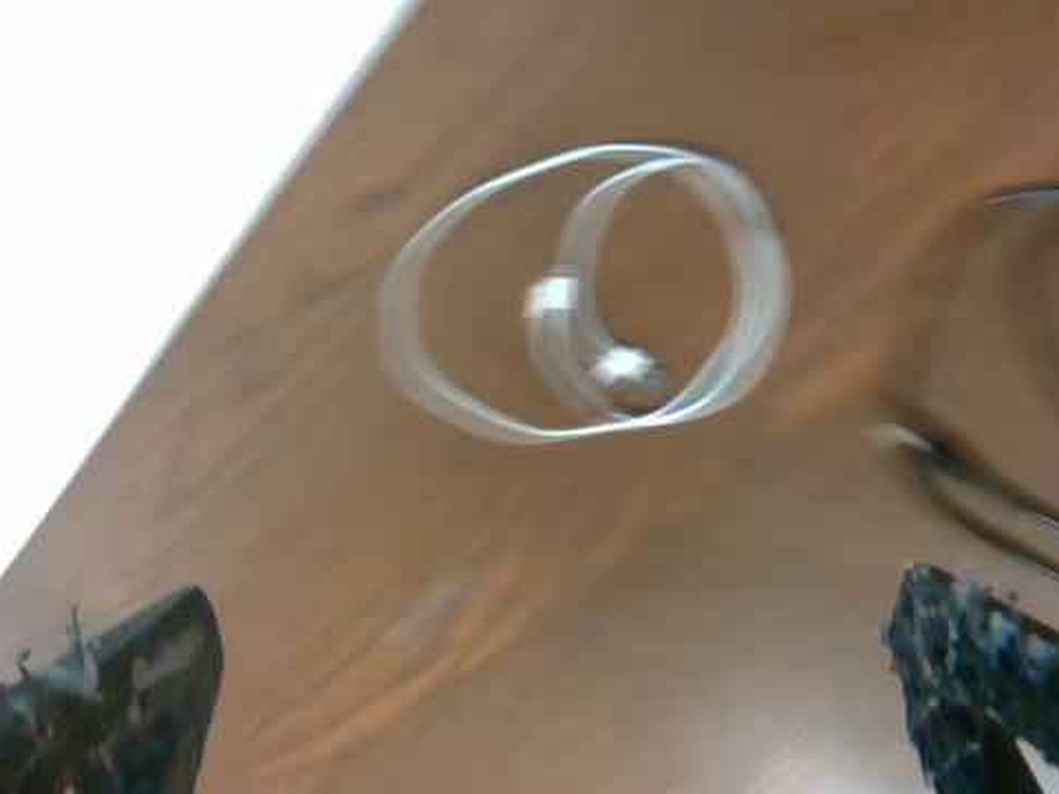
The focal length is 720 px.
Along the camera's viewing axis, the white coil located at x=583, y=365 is 0.390 m out.
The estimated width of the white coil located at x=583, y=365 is 0.157 m.
